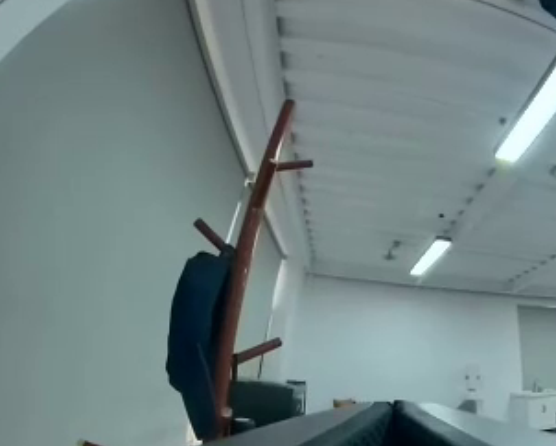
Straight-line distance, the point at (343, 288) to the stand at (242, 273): 4.20 m.
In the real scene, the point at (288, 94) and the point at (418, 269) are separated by 2.73 m, point to point.
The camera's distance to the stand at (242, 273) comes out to 0.51 m.
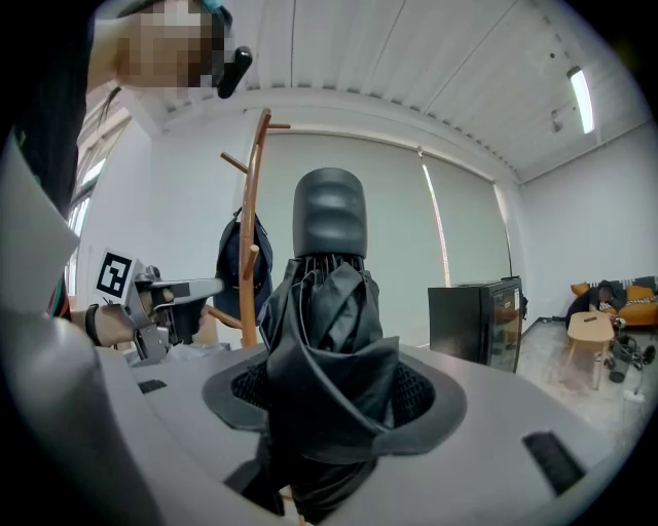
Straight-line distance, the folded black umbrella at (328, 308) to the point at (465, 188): 2.57 m.
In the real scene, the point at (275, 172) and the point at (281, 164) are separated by 0.09 m, point to point.
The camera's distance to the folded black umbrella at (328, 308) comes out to 0.08 m.
